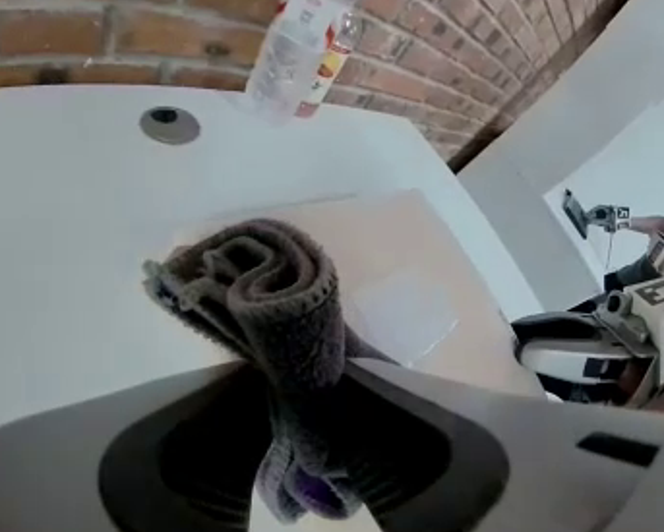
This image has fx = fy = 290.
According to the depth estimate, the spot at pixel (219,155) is 25.3 cm from the camera.
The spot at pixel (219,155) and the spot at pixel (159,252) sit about 11.9 cm from each other.
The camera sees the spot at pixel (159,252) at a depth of 18.6 cm.
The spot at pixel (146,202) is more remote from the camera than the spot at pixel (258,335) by 11.6 cm.
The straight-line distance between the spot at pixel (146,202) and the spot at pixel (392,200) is 21.0 cm.
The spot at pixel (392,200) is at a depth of 26.2 cm.
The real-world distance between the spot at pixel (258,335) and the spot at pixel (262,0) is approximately 34.4 cm.
